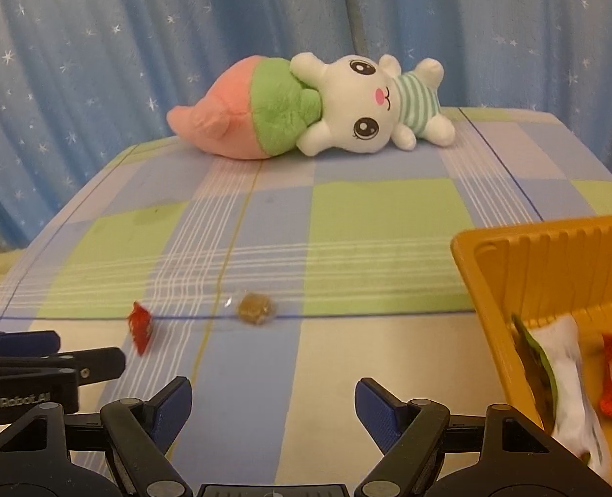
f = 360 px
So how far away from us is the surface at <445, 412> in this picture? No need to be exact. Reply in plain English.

About 85 mm from the camera.

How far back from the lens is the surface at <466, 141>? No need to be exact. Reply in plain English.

432 mm or so.

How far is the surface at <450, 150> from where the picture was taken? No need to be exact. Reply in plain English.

Close to 415 mm.

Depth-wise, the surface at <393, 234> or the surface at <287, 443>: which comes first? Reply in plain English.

the surface at <287, 443>

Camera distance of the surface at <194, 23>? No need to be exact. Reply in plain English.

Maybe 558 mm.

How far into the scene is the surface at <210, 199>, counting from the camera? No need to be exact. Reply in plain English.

The camera is 414 mm from the surface at <210, 199>.

